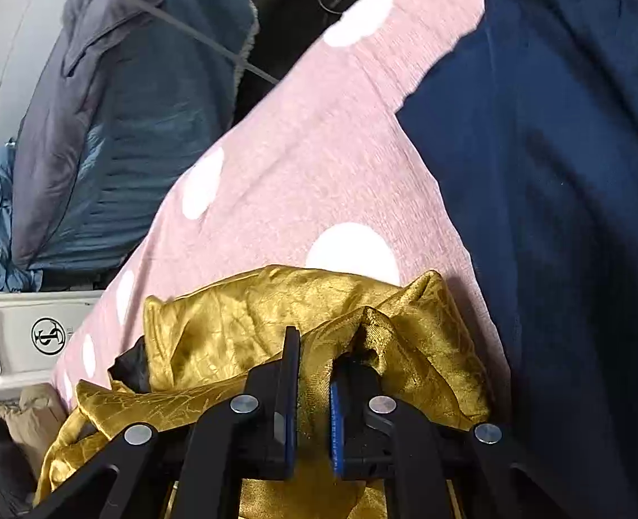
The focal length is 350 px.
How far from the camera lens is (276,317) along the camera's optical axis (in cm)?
20.7

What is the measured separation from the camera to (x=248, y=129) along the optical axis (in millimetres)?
263

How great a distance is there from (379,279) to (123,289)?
343 millimetres

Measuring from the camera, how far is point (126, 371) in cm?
33.4

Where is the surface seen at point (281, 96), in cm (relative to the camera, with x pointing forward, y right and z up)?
(24.3, -2.8, 12.3)

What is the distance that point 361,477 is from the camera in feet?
0.22

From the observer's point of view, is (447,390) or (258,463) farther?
(447,390)

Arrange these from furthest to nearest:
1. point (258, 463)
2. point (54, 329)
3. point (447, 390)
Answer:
1. point (54, 329)
2. point (447, 390)
3. point (258, 463)

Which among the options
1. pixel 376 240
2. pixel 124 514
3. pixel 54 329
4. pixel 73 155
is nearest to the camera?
pixel 124 514

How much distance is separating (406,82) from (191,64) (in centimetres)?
62.7

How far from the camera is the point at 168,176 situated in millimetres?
978

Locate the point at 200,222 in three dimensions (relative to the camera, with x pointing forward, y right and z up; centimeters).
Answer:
(29.3, -10.4, 3.2)

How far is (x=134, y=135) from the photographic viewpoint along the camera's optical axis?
2.437ft

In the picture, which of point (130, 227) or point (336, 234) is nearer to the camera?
point (336, 234)

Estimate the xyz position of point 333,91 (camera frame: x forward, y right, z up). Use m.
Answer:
(0.215, 0.010, 0.113)

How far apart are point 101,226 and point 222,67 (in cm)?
85.2

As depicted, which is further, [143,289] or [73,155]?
[73,155]

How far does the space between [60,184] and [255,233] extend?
0.95 meters

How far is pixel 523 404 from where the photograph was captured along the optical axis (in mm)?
114

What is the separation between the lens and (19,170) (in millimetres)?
1031

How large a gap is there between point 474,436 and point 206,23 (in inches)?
29.52

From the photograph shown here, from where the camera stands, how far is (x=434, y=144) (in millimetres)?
155

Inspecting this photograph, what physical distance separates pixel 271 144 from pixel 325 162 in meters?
0.05
